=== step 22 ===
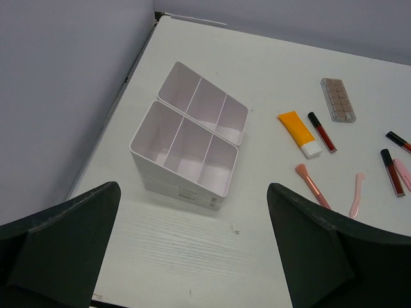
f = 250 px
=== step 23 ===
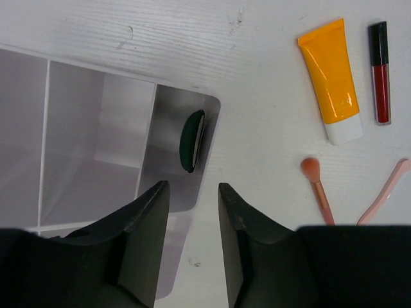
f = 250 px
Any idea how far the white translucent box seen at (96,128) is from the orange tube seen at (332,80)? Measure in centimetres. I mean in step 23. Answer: Roughly 22.5 cm in a straight line.
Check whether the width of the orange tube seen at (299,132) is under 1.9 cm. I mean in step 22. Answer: nope
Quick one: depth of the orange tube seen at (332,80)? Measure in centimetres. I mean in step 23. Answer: Approximately 23.5 cm.
